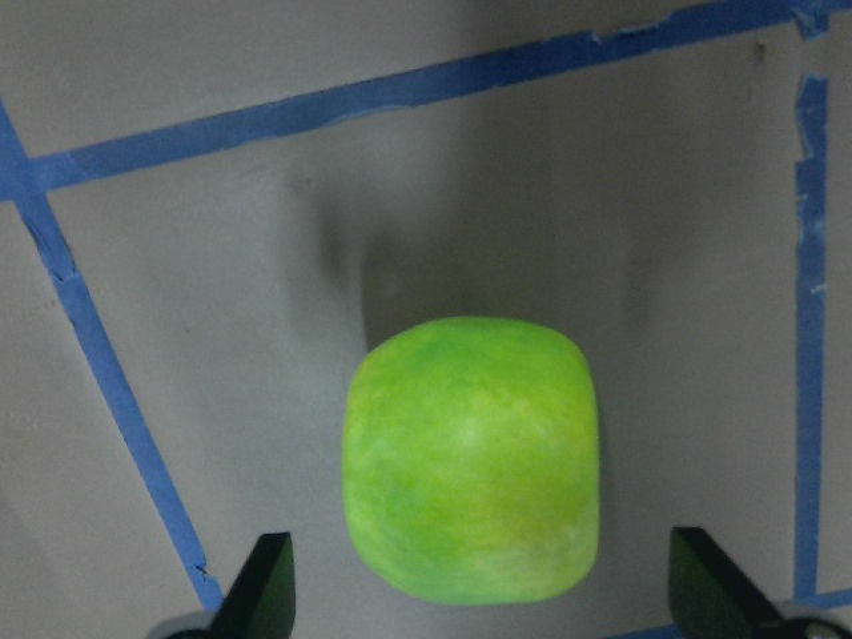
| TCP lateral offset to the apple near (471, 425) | Left: 0.2 cm |
